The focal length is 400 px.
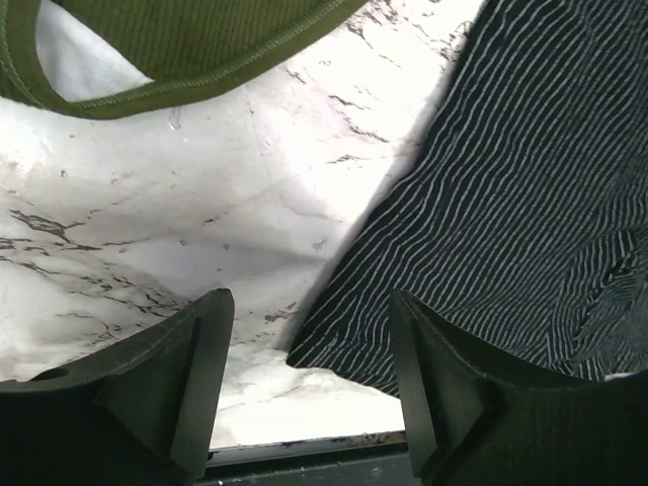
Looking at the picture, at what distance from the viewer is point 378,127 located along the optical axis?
0.147 m

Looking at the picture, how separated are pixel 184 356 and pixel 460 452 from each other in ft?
0.215

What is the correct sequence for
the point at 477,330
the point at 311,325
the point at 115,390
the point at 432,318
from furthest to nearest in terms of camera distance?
the point at 477,330
the point at 311,325
the point at 432,318
the point at 115,390

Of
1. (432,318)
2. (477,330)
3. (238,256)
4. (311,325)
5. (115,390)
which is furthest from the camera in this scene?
(477,330)

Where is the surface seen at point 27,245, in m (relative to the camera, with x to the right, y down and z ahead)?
(-0.091, -0.001, 0.119)

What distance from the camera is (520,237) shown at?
201 millimetres

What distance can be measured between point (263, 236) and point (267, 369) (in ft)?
0.213

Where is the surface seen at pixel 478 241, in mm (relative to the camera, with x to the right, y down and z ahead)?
(73, -3, 191)

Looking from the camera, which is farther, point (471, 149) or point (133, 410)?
point (471, 149)

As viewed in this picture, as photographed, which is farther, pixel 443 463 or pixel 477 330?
pixel 477 330

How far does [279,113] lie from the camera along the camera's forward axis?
5.17 inches

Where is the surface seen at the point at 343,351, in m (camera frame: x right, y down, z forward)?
(0.008, 0.048, 0.184)

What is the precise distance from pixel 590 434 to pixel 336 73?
0.123 m

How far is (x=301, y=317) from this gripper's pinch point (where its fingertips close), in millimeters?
26

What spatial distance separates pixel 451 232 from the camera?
18.2 cm

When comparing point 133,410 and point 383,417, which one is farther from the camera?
point 383,417

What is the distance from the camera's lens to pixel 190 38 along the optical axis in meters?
0.109

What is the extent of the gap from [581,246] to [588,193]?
3.3cm

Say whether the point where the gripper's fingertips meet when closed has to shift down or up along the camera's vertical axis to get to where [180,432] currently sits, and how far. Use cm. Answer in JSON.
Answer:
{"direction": "down", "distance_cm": 2.6}

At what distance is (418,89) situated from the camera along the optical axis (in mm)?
148

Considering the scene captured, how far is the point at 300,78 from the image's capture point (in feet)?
0.424

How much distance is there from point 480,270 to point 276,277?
0.348 feet

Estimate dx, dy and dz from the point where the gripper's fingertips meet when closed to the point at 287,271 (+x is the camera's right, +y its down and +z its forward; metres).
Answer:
(-0.009, -0.009, 0.010)

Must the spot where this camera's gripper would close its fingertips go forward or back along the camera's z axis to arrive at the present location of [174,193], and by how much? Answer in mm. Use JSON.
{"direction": "back", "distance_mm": 20}

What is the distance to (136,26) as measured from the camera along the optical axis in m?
0.102

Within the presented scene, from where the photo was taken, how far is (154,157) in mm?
122

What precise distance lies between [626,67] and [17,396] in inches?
9.33
